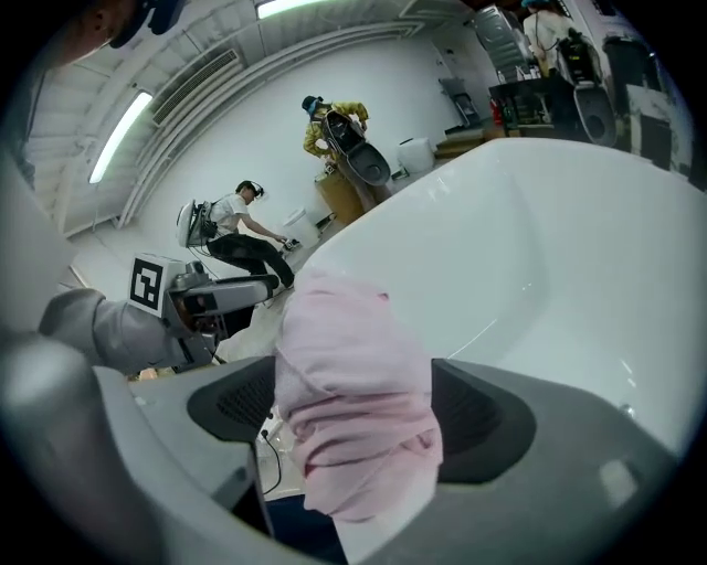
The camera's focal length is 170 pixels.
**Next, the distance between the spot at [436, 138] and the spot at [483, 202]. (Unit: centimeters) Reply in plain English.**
Between the spot at [436, 138] and the spot at [483, 202], the distance is 342cm.

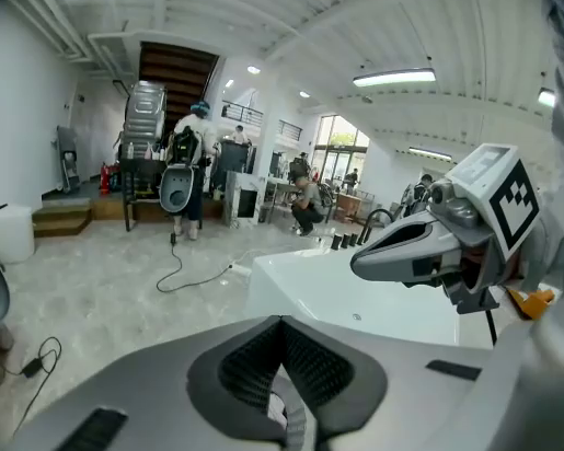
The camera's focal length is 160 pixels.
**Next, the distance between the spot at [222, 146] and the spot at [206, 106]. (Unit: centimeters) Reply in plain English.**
Between the spot at [222, 146] and the spot at [206, 106], the distance is 107cm.

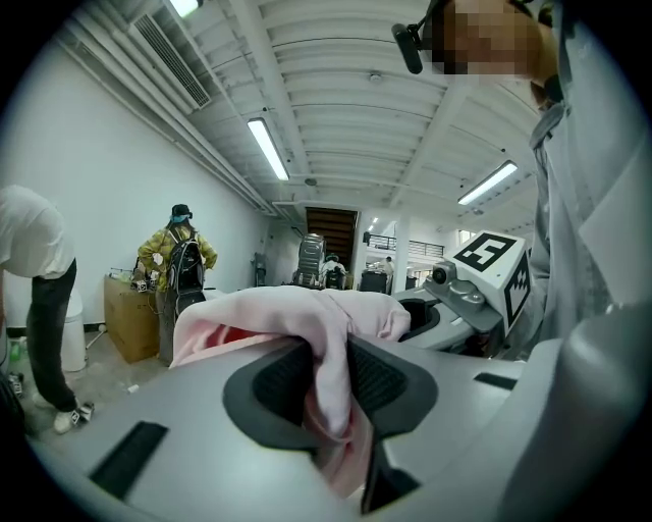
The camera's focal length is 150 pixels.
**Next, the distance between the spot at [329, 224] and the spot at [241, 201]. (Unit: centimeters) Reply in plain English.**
Between the spot at [329, 224] and the spot at [241, 201], the distance is 224cm.

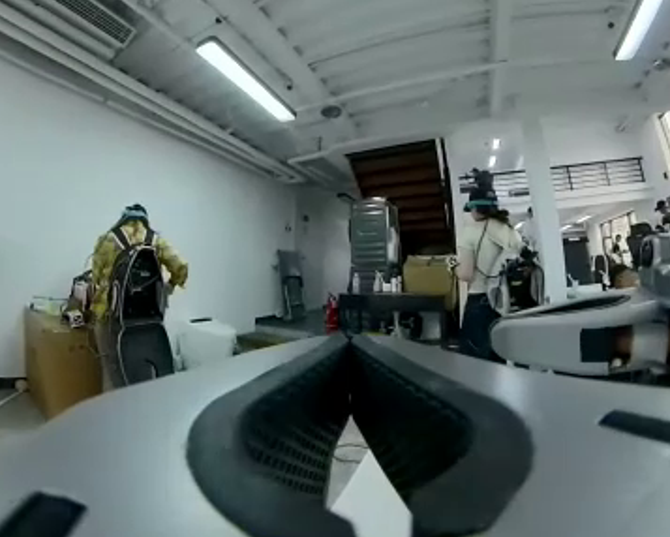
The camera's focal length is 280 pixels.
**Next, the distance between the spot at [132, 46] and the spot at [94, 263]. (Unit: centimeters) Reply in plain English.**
Between the spot at [132, 46] and the spot at [94, 263], the distance is 190cm.

